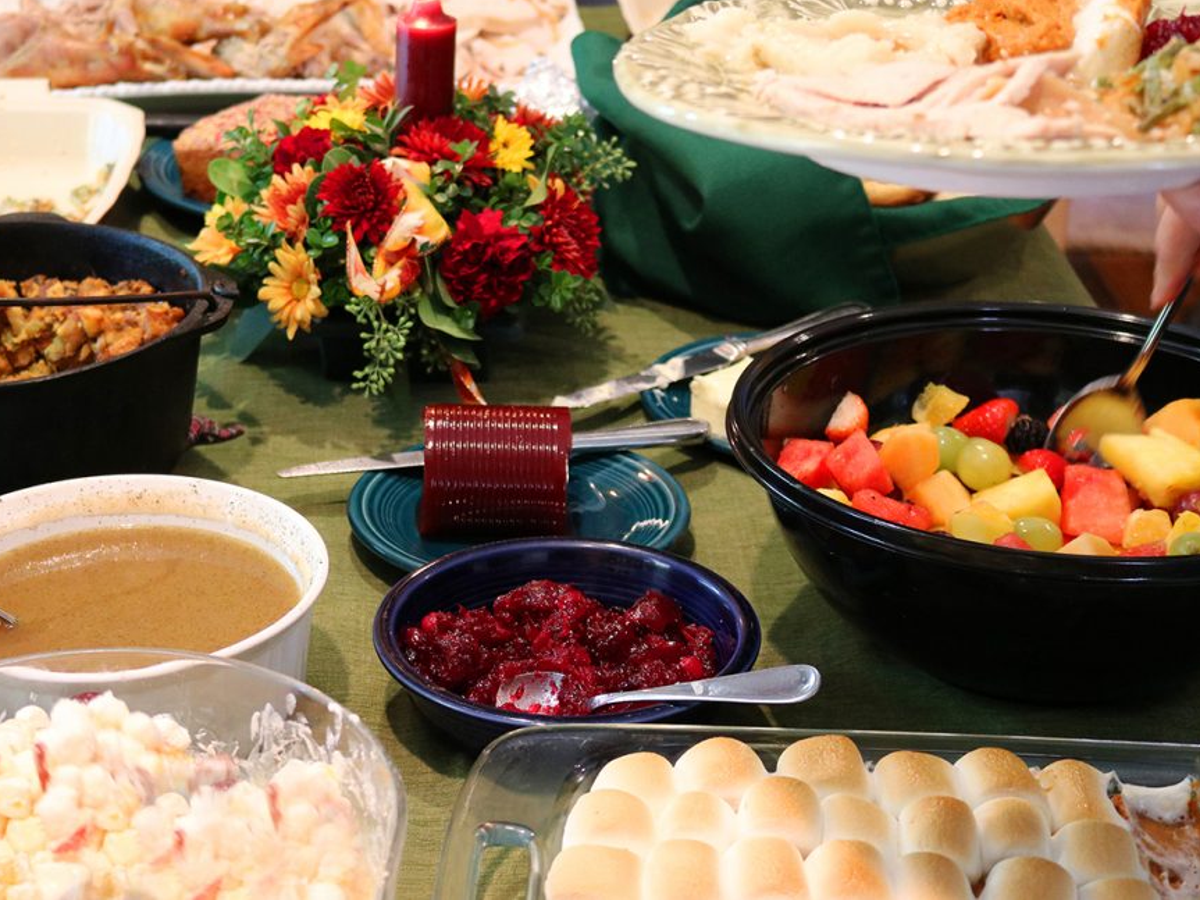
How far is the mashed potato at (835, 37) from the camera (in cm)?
91.1
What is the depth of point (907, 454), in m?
1.18
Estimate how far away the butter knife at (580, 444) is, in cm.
137.1
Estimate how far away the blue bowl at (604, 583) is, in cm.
114.4
